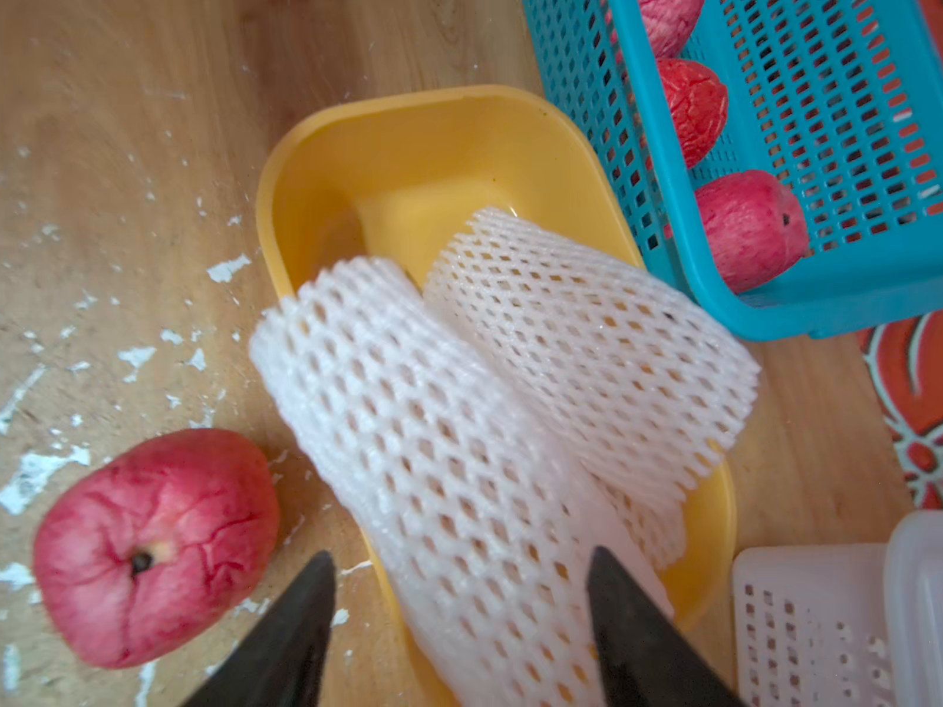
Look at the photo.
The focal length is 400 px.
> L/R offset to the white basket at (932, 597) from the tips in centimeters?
19.4 right
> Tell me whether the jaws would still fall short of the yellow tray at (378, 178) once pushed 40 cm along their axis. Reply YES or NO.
NO.
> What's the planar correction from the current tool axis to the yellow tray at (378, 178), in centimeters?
4.7 left / 6.7 up
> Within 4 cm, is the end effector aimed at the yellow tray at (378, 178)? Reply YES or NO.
NO.
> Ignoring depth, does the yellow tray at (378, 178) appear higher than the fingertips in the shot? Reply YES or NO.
YES.
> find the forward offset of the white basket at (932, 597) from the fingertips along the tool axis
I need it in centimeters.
4.2
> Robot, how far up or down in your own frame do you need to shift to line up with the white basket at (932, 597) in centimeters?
7.3 down
